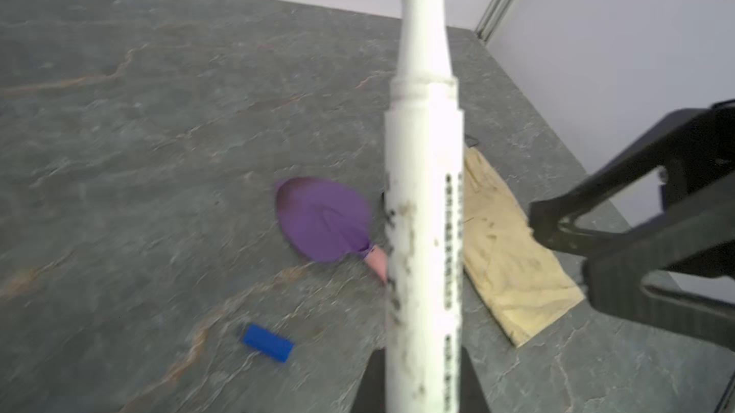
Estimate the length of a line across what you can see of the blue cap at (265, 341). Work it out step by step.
Actual span ~ 3.4 cm
Edge pixels: (245, 331), (289, 353)
Span in the image = sqrt((289 - 245)**2 + (353 - 331)**2) = 49 px
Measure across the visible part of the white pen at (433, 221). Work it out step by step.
Actual span ~ 1.3 cm
Edge pixels: (385, 221), (461, 221)
Span in the image = 461 - 385 = 76 px
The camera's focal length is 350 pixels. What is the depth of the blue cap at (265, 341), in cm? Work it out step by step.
Depth = focal length * actual span / span in the image = 350 * 3.4 / 49 = 24.3 cm
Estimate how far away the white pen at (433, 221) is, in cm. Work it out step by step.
Depth = focal length * actual span / span in the image = 350 * 1.3 / 76 = 6.0 cm
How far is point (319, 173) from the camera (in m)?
0.365
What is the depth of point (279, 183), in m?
0.338
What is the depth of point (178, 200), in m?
0.289
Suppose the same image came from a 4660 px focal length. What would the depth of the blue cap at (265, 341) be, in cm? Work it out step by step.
Depth = focal length * actual span / span in the image = 4660 * 3.4 / 49 = 323.3 cm
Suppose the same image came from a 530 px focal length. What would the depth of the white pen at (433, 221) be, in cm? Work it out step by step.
Depth = focal length * actual span / span in the image = 530 * 1.3 / 76 = 9.1 cm
